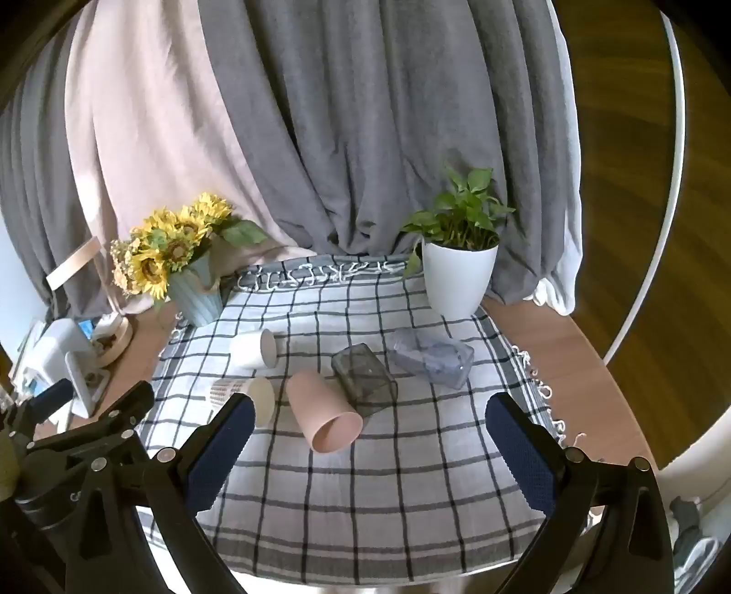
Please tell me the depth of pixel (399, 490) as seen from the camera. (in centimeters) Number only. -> 29.4
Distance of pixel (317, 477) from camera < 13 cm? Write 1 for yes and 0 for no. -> 0
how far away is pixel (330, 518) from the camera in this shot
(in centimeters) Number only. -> 26.7
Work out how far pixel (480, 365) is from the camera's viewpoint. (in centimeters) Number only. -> 43.4
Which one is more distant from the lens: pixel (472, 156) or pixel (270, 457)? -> pixel (472, 156)
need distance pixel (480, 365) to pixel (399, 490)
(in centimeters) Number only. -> 24.1
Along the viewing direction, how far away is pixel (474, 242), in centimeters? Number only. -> 46.5
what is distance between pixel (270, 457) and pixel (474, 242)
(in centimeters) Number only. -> 47.5
